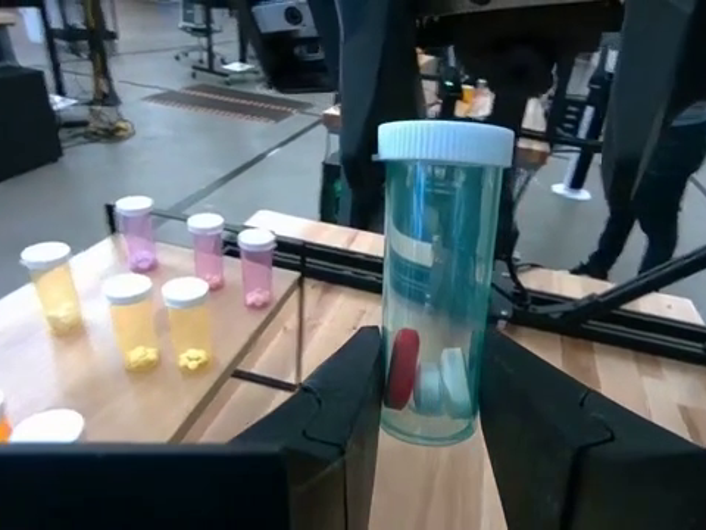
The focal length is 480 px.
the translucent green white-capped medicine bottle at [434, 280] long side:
62 millimeters.
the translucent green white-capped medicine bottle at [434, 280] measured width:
22 millimeters.
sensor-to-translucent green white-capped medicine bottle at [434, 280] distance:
91 millimeters.
